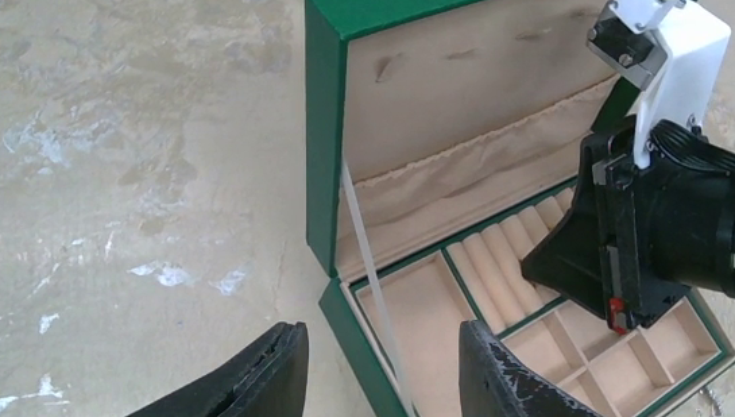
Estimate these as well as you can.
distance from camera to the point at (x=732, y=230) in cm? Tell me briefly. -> 22.8cm, roughly.
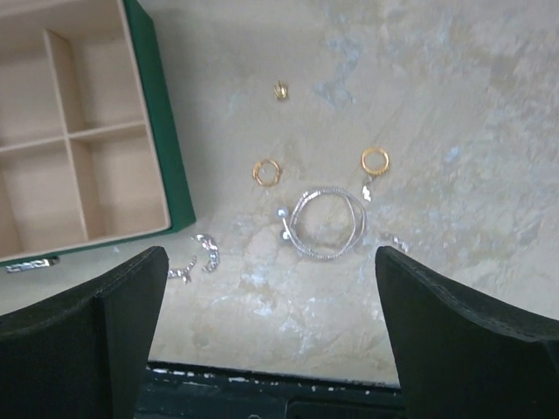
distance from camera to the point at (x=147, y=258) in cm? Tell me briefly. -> 12.6cm, roughly.
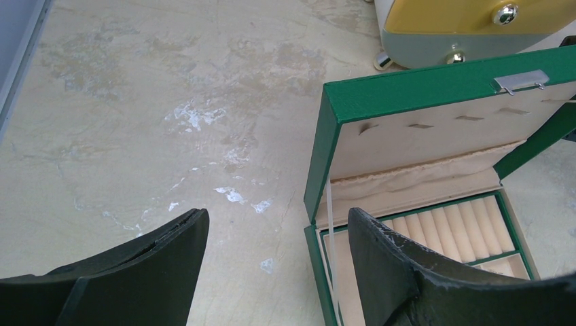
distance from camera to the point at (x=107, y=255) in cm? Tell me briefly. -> 8.4cm, roughly.
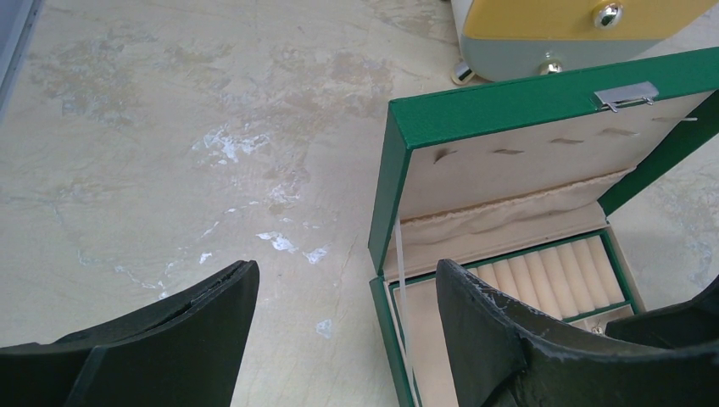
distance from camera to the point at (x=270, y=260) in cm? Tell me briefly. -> 35.4cm, roughly.
